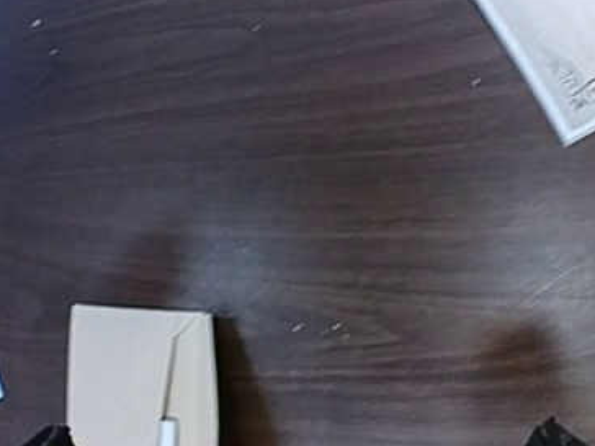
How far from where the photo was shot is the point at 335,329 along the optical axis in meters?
0.288

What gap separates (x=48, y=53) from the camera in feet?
1.447

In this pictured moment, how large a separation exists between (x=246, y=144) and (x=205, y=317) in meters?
0.106

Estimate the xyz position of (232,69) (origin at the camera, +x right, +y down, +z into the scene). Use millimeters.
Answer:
(-42, -99, 348)

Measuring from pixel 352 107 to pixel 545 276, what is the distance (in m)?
0.141

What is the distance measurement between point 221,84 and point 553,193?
214 mm

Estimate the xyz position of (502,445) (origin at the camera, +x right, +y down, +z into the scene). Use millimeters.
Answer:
(98, 109, 242)

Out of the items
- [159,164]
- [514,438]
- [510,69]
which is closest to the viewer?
[514,438]

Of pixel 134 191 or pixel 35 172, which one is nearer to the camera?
pixel 134 191

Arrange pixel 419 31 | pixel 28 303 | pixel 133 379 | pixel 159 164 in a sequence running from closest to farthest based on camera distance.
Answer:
pixel 419 31, pixel 133 379, pixel 159 164, pixel 28 303

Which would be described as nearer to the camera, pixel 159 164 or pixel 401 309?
pixel 401 309

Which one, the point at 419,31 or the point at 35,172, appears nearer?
the point at 419,31

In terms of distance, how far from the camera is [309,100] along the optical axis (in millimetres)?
320

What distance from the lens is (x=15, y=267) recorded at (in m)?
0.405

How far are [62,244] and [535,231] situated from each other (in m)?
0.317

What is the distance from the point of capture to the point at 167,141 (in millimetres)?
359

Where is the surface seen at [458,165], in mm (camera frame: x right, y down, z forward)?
(83, -29, 276)

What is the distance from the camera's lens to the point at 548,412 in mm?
236

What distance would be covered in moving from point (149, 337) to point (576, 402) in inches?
9.65

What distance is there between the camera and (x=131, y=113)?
379mm

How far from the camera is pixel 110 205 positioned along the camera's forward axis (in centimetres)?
37.1

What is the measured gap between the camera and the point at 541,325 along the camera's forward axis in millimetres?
245

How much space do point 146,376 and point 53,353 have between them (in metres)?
0.092
